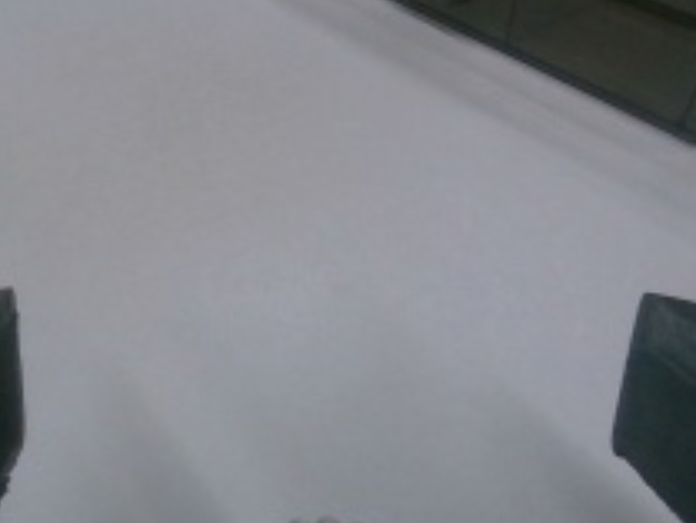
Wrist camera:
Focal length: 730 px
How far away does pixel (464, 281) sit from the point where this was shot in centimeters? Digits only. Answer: 20.3
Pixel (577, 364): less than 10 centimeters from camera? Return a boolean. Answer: False
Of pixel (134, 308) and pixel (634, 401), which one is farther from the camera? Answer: pixel (134, 308)
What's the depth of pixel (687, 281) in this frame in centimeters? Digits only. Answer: 20.8
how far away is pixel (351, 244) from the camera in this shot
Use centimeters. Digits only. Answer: 21.2
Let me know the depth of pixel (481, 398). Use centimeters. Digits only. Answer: 17.5
